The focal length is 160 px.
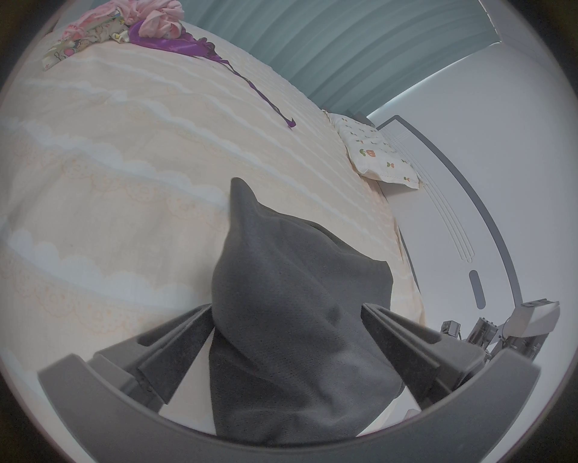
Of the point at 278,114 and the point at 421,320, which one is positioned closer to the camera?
the point at 278,114

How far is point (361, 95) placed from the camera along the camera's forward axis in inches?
40.98

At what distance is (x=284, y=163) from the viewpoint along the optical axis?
215mm

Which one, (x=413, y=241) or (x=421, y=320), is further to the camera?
(x=413, y=241)

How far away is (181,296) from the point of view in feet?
0.245

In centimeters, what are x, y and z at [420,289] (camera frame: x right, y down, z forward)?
(56.1, 24.5, 51.7)

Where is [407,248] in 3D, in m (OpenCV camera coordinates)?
(0.558, 0.081, 0.622)

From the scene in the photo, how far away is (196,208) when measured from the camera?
102 millimetres

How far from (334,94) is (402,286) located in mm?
1519

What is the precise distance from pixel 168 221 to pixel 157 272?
1.31 inches

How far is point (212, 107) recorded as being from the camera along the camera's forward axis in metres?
0.157

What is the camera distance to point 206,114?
0.145 metres

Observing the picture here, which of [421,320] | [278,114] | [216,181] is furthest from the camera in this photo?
[421,320]

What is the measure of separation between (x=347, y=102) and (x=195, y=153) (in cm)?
161.7

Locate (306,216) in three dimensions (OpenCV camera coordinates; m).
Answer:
(0.022, -0.019, 0.195)

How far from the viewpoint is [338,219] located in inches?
10.17

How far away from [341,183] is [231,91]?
0.310 metres

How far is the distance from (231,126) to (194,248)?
0.164 meters

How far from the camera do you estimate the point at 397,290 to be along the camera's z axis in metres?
0.364

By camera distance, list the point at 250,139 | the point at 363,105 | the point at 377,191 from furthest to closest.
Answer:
the point at 363,105 > the point at 377,191 > the point at 250,139

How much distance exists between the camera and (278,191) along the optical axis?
6.94 inches

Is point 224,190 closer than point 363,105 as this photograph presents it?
Yes

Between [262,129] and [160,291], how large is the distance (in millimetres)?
246
